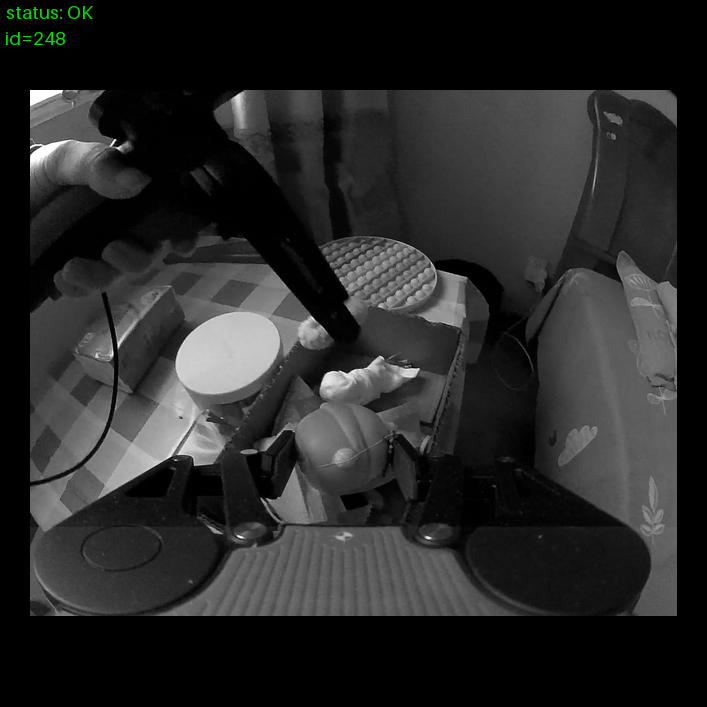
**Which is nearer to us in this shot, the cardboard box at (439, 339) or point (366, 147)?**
cardboard box at (439, 339)

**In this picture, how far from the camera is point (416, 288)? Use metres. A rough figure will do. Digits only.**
0.41

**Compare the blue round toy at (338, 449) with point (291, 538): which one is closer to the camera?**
point (291, 538)

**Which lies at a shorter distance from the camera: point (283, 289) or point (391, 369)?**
point (391, 369)

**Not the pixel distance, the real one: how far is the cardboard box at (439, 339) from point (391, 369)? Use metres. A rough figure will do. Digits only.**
0.05

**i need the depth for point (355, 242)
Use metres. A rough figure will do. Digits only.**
0.49

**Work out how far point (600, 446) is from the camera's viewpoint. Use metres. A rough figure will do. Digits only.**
0.41

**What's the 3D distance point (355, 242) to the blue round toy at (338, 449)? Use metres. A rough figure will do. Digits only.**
0.43

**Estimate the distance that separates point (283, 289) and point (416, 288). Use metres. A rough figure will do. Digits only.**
0.18

